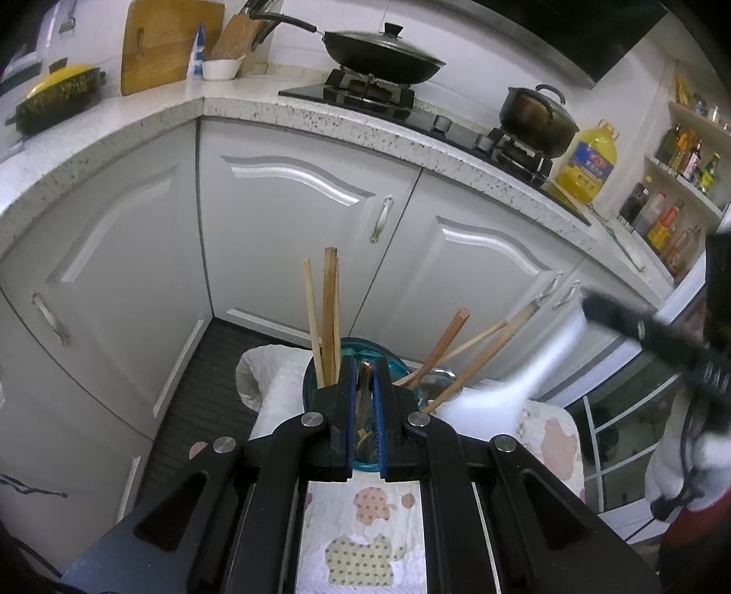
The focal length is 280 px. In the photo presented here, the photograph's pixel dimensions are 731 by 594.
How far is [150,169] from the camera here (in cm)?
34.2

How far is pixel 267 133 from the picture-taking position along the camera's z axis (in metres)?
0.430

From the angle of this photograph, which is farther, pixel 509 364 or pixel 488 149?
pixel 509 364

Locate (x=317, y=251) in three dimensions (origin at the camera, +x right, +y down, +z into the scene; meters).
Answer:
(-0.099, -0.106, 0.623)

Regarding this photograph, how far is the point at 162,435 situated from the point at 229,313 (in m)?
0.454

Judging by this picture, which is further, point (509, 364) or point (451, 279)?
point (509, 364)

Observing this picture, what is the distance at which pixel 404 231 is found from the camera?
55.7cm

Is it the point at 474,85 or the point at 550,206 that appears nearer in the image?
the point at 550,206

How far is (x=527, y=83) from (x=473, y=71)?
0.209 m

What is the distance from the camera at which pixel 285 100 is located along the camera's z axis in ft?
1.305

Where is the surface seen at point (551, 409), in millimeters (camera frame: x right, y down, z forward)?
(378, 219, 435)

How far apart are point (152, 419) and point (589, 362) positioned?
1.453m

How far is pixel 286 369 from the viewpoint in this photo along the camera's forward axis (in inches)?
14.52

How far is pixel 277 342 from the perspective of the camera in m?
0.934

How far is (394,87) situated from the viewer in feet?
1.956

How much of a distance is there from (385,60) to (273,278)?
606mm

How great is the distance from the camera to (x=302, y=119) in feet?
1.285

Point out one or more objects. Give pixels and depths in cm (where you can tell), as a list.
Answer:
- blue-rimmed holder (396, 363)
- pot (535, 114): 48.8 cm
- thin bronze fork (364, 393)
- white spoon (544, 361)
- oil bottle (587, 165)
- wok (379, 50)
